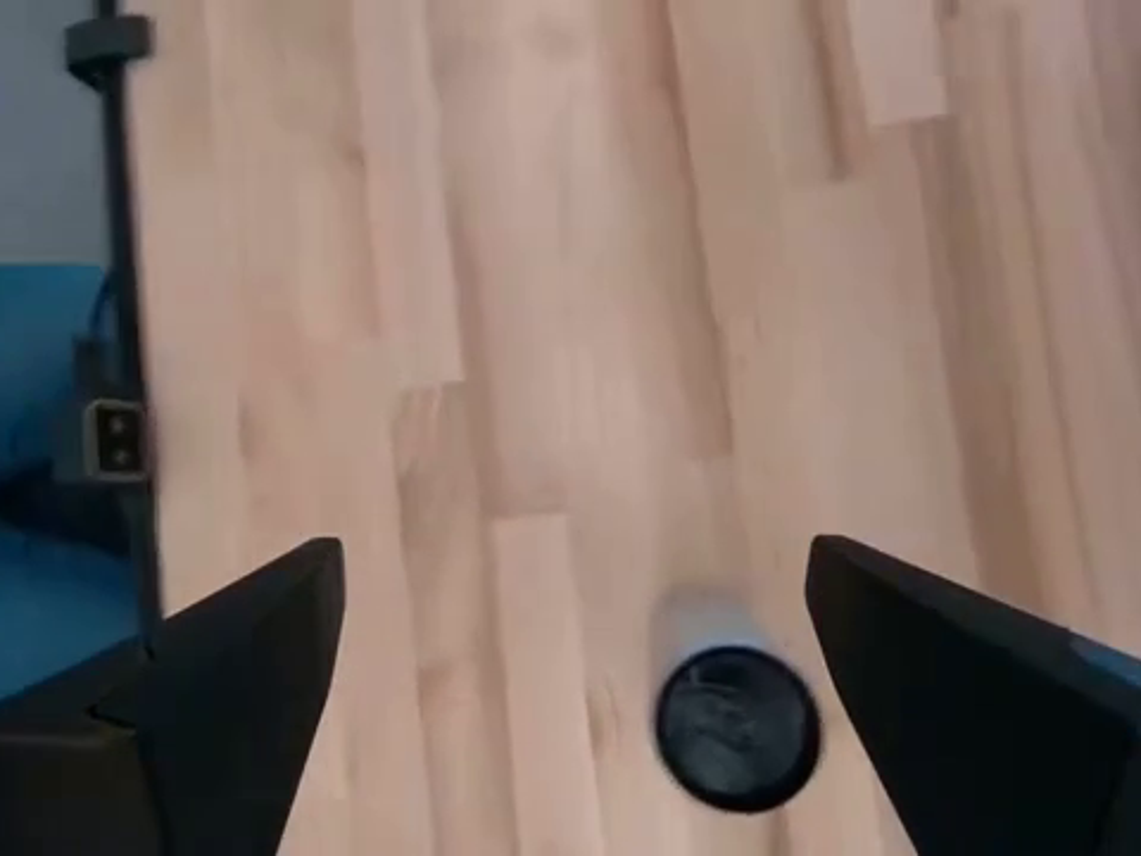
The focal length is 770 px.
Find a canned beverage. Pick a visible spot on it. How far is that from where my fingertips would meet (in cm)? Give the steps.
Where the fingertips would meet: pixel (584, 564), depth ≈ 10.9 cm
Canned beverage: pixel (733, 728), depth ≈ 25.1 cm
Ahead = object depth − fingertip depth = 25.1 − 10.9 = 14.2 cm
Right of the fingertips ≈ 6.2 cm
Down from the fingertips ≈ 7.8 cm
Straight-line distance = √(ahead² + right² + down²) = √(14.2² + 6.2² + 7.8²) = 17.3 cm
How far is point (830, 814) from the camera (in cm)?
38.4
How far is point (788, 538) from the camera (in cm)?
39.7
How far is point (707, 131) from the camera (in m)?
0.42
